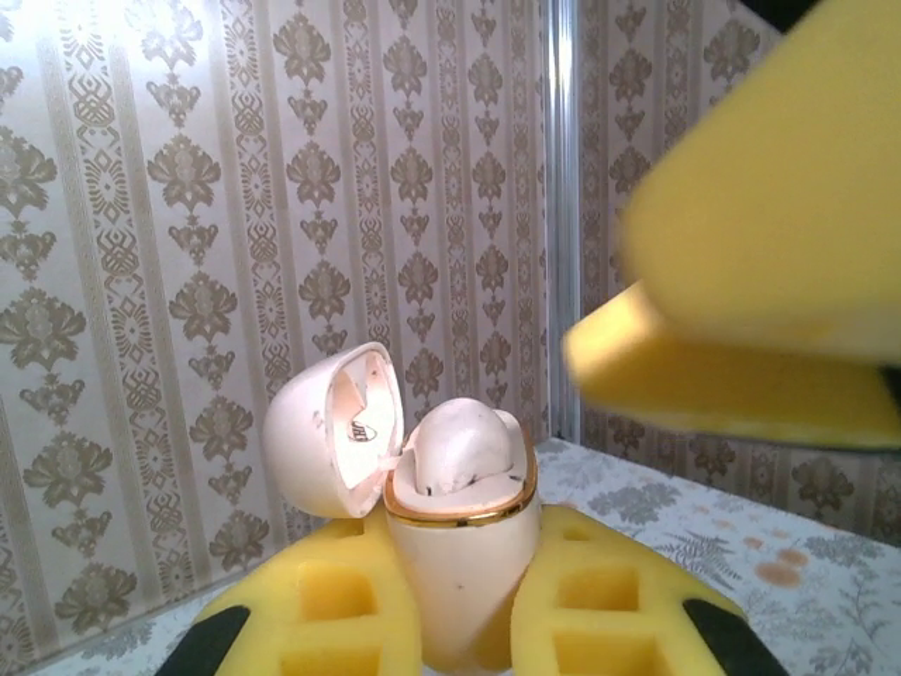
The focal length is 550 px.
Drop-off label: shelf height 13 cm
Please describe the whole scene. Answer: Yellow gripper fingers hold a small pale pink case with a gold rim and a rounded piece inside. Behind it are walls covered in striped, ornate beige and brown wallpaper, meeting at a shiny metal corner strip. Below is a light surface with a grey and orange plant pattern, and a blurry yellow object fills the upper right.
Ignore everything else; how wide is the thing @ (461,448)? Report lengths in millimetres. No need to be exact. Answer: That'd be about 14 millimeters.
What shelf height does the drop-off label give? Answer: 13 cm
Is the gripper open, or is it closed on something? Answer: Closed on an object
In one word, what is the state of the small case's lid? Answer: Open
